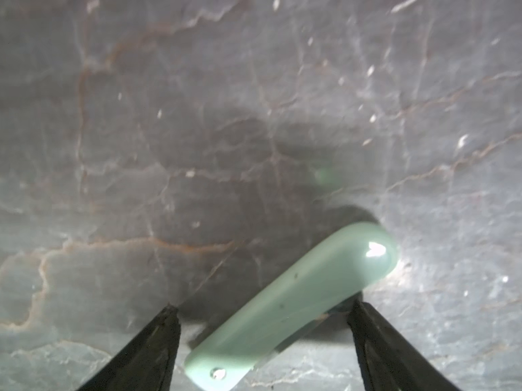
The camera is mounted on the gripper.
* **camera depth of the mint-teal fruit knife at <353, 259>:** 8.1 centimetres.
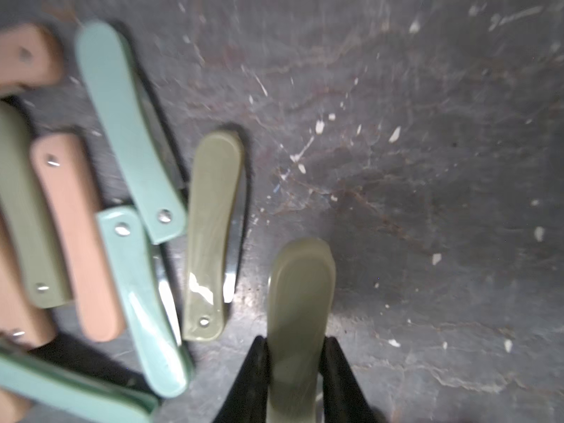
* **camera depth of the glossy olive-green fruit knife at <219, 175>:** 11.3 centimetres.
